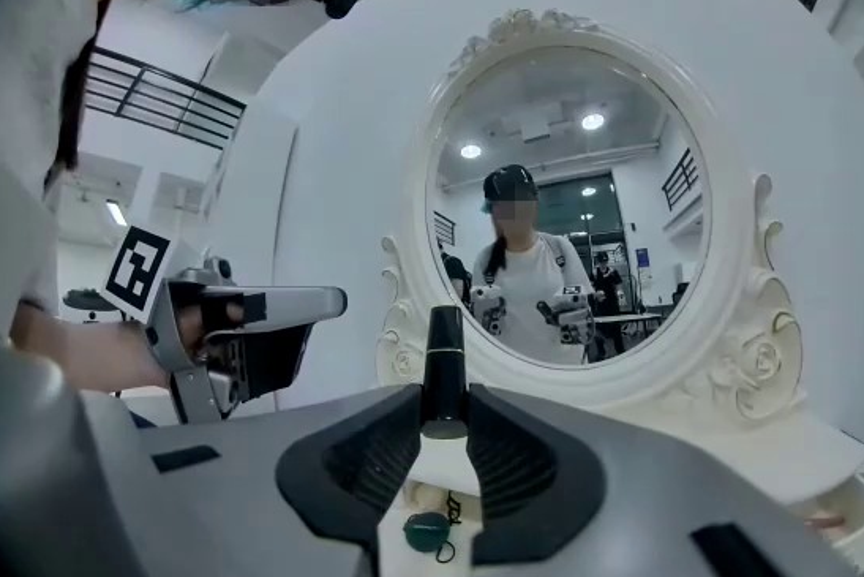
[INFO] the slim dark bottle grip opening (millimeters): 19
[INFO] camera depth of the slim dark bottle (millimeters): 121
